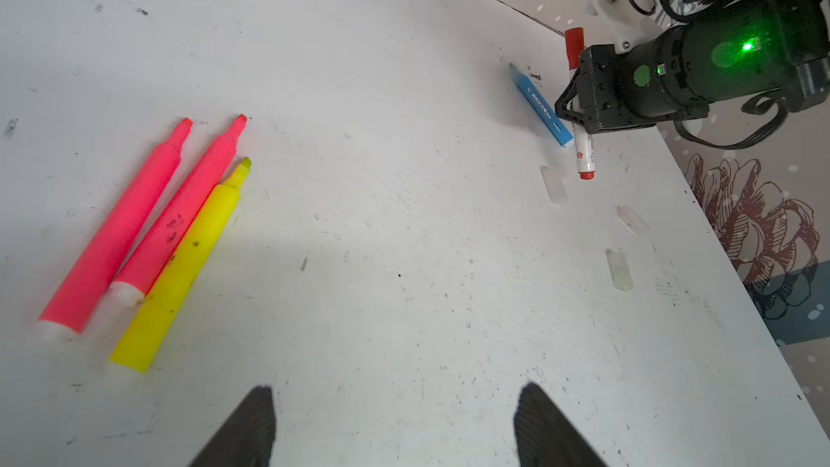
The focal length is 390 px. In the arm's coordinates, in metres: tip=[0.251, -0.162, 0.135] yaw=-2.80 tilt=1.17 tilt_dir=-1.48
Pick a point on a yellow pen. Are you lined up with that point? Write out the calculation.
Yellow pen: pixel (147, 332)
Spot straight below the gripper: (251, 444)
Offset right in the image ≈ -0.055 m
Offset up in the image ≈ 0.036 m
Image right, in the arm's axes = (cos(yaw), sin(yaw)) = (cos(-2.80), sin(-2.80)) = (-0.942, -0.335)
Image up, in the arm's axes = (-sin(yaw), cos(yaw)) = (0.335, -0.942)
Move = offset right × image right + offset up × image up = -0.055 × (-0.942, -0.335) + 0.036 × (0.335, -0.942) = (0.064, -0.015) m
New position = tip + move = (0.251, -0.162) + (0.064, -0.015) = (0.315, -0.177) m
Length of the move = √(0.064² + (-0.015)²) = 0.066 m
Lined up (within 0.02 m)? 0.066 ≥ 0.02, so no
